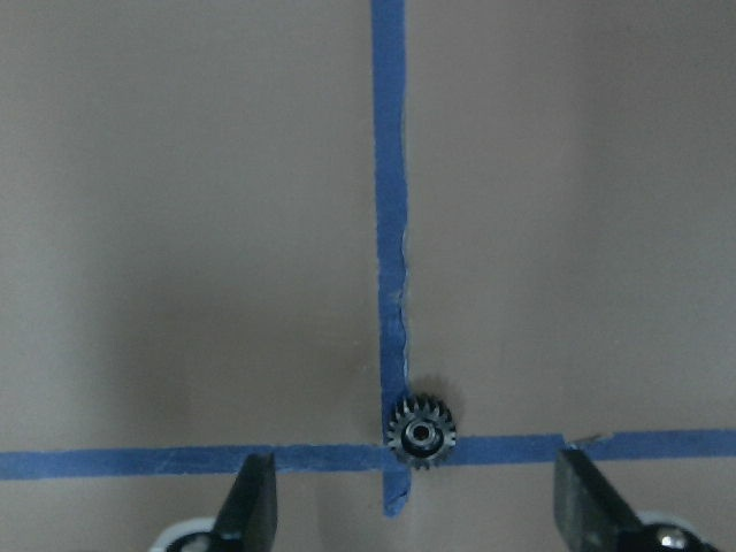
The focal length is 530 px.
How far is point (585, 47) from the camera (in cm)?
15.8
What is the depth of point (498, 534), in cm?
18.3
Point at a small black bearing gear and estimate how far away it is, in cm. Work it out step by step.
Location: (422, 437)
Endpoints: (422, 395), (422, 467)
Span in pixels = 467 - 395 = 72 px
Real span ≈ 2.4 cm
Depth = focal length · real span / span in pixels = 530 · 2.4 / 72 = 17.7 cm
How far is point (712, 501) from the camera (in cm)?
18.0
